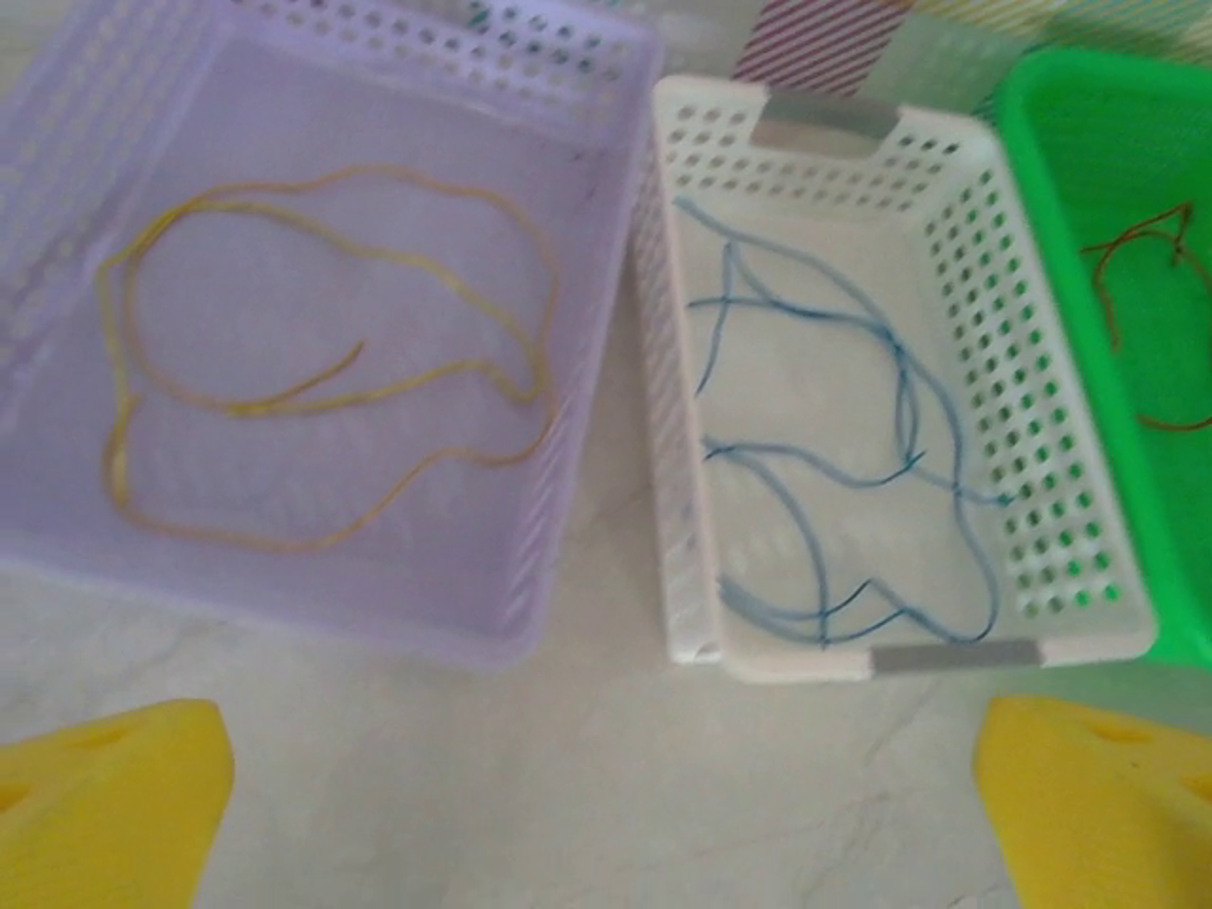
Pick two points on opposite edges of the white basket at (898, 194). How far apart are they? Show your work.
Physical size ≈ 21.3 cm
Edges: (648, 388), (1069, 355)
Apparent size = sqrt((1069 - 648)^2 + (388 - 355)^2) = 422 px
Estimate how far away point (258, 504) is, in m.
0.336
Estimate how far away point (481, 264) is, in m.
0.407
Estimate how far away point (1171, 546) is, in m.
0.324
